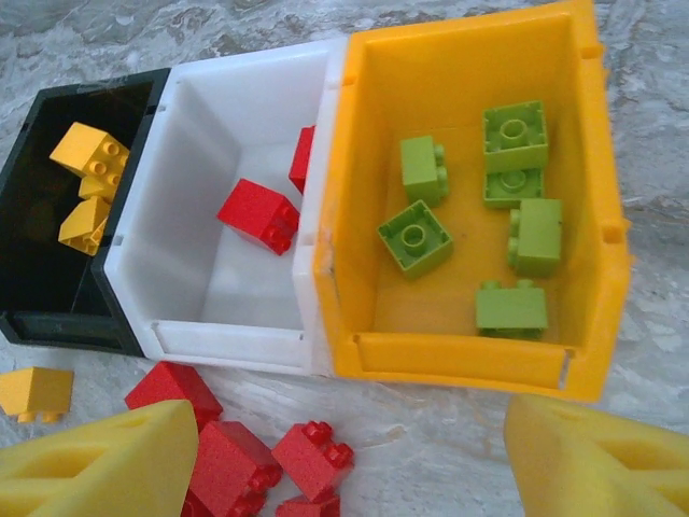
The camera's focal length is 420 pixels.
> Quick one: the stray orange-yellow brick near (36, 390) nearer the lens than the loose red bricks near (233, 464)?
no
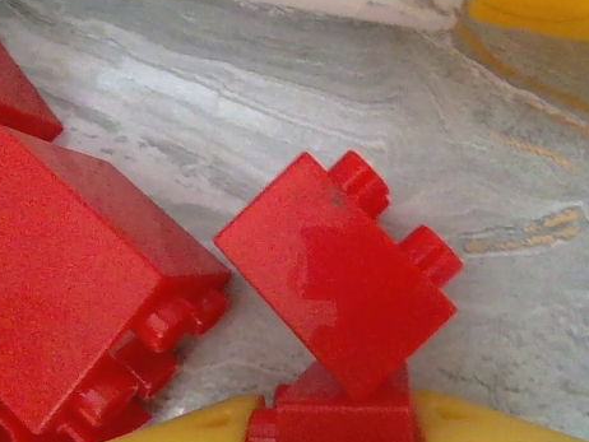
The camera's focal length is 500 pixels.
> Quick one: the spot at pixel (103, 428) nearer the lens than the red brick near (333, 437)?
no
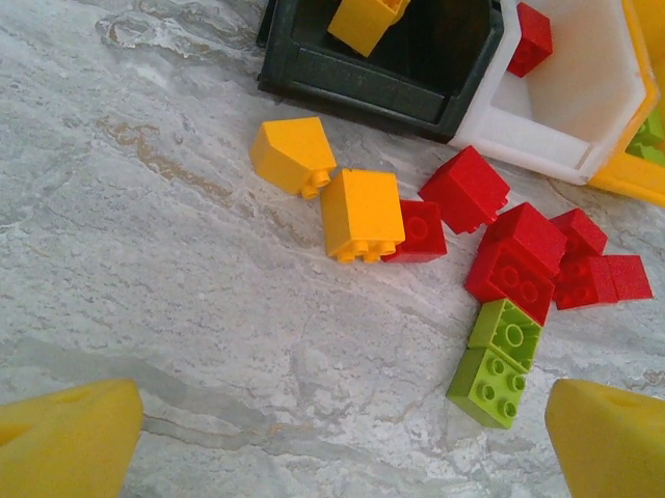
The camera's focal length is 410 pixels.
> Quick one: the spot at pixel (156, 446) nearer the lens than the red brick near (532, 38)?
yes
